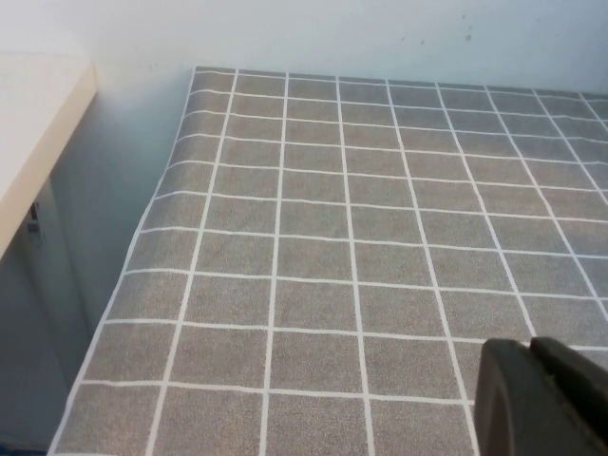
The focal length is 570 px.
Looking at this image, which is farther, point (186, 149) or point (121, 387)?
point (186, 149)

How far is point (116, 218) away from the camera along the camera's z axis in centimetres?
55.2

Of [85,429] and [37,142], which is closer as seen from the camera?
[85,429]

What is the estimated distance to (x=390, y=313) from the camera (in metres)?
0.28

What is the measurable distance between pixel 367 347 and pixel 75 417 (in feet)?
0.41

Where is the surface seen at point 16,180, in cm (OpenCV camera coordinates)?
(-16.2, -3.2, 33.2)

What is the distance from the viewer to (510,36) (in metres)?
0.46

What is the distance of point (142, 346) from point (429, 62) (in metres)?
0.34

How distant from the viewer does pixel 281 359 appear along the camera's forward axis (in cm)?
25.0

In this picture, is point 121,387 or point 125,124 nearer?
point 121,387

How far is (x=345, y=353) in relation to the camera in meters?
0.26

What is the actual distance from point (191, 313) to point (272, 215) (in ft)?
0.28

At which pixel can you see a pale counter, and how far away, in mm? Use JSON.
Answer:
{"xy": [39, 123], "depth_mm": 376}

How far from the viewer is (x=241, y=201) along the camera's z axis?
33.5cm

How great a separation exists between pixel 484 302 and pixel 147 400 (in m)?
0.17

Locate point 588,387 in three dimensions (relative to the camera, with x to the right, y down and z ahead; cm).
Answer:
(4.5, 2.4, 9.0)

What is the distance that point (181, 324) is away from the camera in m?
0.26

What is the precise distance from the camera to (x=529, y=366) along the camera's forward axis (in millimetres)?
96
